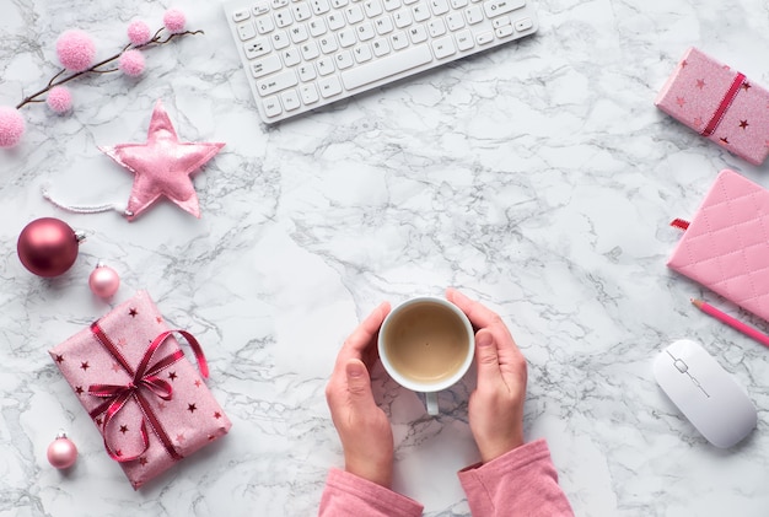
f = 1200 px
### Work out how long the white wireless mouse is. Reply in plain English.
The maximum extent of the white wireless mouse is roughly 11.2cm.

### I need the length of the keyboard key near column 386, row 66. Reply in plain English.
Measured along its longest side, the keyboard key near column 386, row 66 is about 8.8cm.

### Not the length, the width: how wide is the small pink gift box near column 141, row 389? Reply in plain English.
For the small pink gift box near column 141, row 389, the width is 11.8cm.

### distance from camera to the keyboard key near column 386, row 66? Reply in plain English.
The range from the camera to the keyboard key near column 386, row 66 is 115.2cm.

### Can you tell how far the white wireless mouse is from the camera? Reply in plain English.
In this image, the depth of the white wireless mouse is roughly 113.2cm.

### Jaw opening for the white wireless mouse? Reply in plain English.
The width across the white wireless mouse works out to 5.7cm.

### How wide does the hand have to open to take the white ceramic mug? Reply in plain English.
To fit around the white ceramic mug, the fingers should spread 9.1cm.

